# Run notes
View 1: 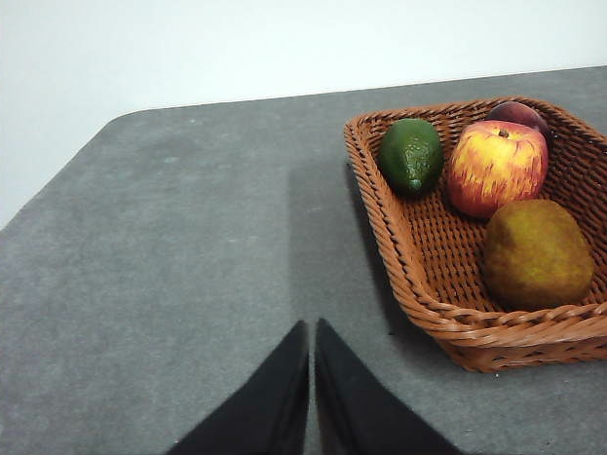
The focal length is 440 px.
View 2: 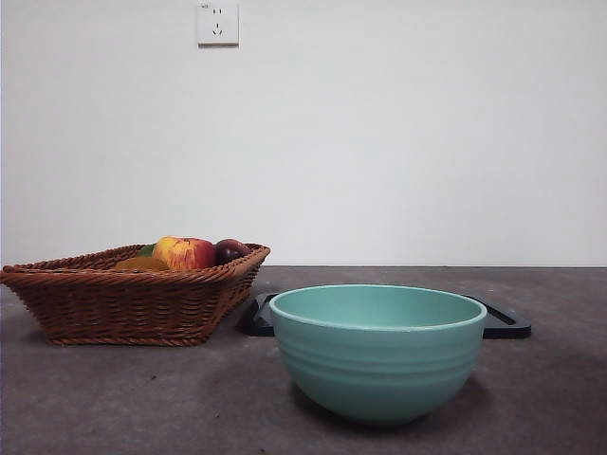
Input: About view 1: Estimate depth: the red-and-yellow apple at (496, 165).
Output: Approximately 30.7 cm
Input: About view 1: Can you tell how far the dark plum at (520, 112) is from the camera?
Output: Approximately 36.7 cm
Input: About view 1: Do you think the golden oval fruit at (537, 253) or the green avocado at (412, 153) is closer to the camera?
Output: The golden oval fruit
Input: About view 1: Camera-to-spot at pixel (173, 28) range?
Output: Approximately 64.3 cm
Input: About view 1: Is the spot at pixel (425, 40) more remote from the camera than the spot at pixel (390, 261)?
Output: Yes
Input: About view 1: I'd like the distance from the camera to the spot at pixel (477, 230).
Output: Approximately 33.7 cm
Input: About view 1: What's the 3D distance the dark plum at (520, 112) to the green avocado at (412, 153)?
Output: Approximately 9.9 cm
